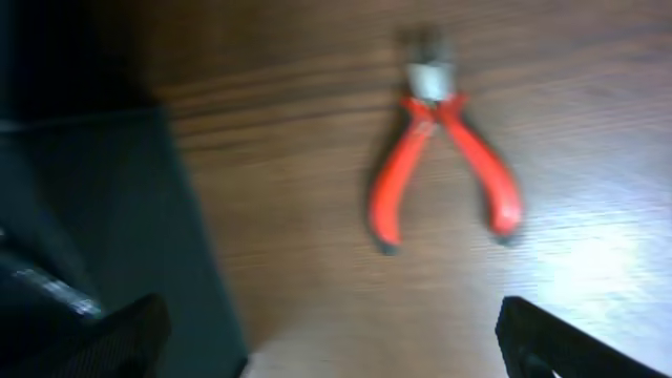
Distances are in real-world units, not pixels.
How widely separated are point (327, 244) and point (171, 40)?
139mm

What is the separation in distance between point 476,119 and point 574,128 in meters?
0.044

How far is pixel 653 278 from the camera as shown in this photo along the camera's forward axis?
0.573 ft

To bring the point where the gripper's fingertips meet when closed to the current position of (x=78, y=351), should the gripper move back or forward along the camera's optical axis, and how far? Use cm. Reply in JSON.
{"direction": "back", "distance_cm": 3.2}

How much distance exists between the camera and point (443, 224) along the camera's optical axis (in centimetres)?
18.4

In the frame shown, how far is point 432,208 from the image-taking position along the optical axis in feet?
0.599

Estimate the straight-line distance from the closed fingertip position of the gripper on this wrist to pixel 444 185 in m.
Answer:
0.107

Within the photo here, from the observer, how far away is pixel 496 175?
0.522ft

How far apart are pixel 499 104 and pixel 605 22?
0.164 ft

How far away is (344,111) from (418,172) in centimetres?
4.9

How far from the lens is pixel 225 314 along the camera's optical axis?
0.727ft

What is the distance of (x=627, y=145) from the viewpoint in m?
0.155

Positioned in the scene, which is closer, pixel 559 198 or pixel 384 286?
pixel 559 198

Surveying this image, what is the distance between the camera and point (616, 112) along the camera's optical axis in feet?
0.497

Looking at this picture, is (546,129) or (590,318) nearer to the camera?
(546,129)

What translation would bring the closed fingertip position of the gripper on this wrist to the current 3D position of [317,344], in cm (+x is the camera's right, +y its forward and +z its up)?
(-1.0, 13.5, -7.2)

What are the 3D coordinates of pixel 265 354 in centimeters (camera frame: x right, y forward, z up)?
(-4.8, 24.2, -11.9)

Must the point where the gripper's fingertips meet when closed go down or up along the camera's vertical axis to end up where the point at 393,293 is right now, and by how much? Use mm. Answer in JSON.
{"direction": "down", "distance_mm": 29}

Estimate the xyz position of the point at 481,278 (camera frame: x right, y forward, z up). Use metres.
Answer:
(0.084, 0.192, -0.051)

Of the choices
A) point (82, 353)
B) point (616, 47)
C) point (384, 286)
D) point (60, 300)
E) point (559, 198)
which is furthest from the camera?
point (60, 300)

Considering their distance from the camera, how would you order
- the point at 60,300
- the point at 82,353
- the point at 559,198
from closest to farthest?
the point at 82,353 < the point at 559,198 < the point at 60,300

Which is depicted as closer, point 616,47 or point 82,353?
point 82,353

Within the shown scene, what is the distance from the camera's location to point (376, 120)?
17.2 centimetres

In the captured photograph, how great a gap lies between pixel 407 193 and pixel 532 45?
0.289 feet

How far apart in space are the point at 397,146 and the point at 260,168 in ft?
0.251

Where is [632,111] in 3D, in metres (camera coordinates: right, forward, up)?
(0.134, 0.151, 0.034)

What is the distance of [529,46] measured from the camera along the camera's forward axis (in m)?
0.149
